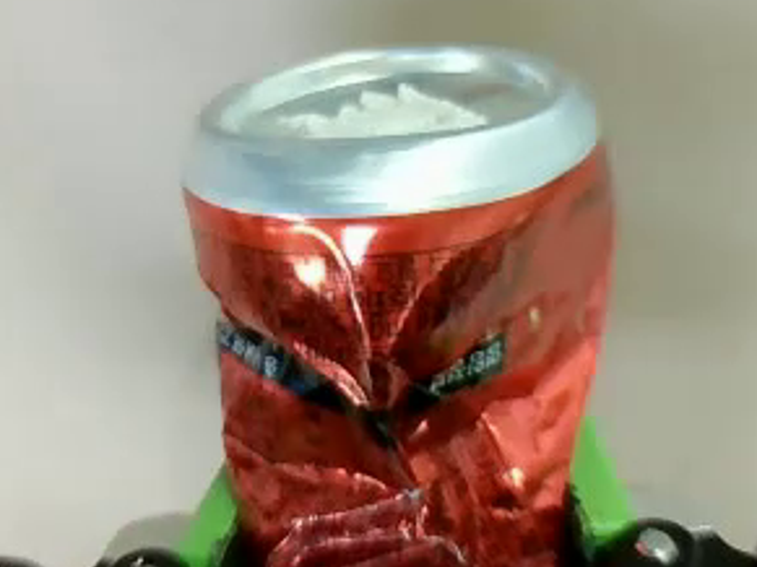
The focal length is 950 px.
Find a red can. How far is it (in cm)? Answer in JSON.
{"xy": [401, 206], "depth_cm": 11.1}
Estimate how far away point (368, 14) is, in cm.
18.8
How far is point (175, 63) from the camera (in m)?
0.190
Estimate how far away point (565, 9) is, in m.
0.189
